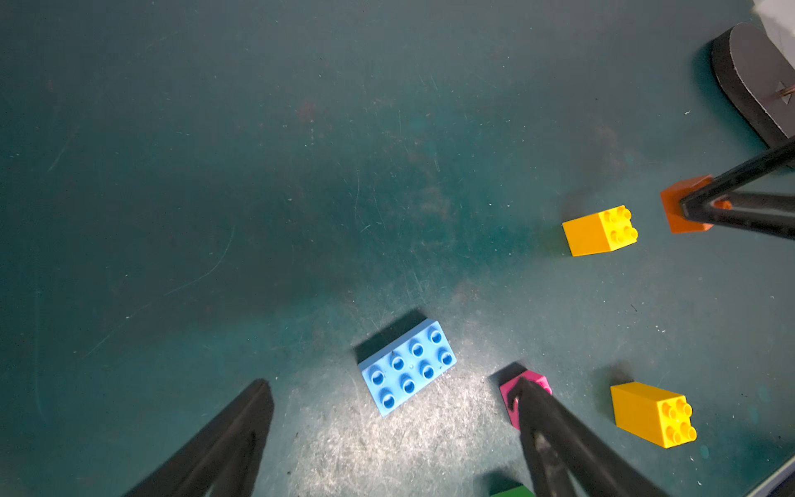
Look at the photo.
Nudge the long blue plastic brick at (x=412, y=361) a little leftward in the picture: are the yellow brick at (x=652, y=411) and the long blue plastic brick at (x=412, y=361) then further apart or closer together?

Further apart

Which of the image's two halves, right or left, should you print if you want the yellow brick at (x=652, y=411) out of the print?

Left

